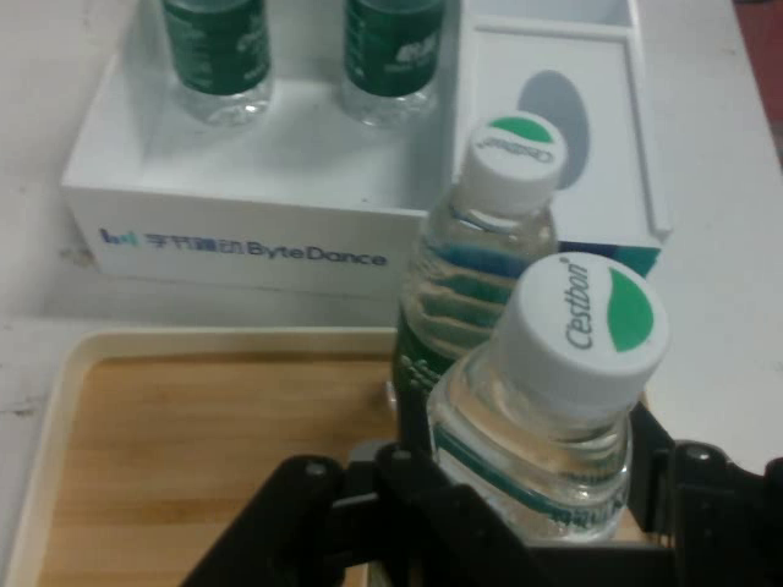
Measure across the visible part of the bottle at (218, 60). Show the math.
True size ≈ 5.7 cm
Endpoints: (174, 65), (269, 56)
Size in pixels = √((269 − 174)² + (65 − 56)²) = 95 px
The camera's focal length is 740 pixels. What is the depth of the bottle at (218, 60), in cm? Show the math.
Distance from the camera = focal length × true size ÷ size in pixels = 740 × 5.7 ÷ 95 = 44.4 cm
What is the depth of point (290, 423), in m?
0.382
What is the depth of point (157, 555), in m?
0.344
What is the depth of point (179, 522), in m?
0.352
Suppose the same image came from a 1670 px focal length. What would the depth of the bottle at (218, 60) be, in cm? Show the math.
Distance from the camera = focal length × true size ÷ size in pixels = 1670 × 5.7 ÷ 95 = 100.2 cm
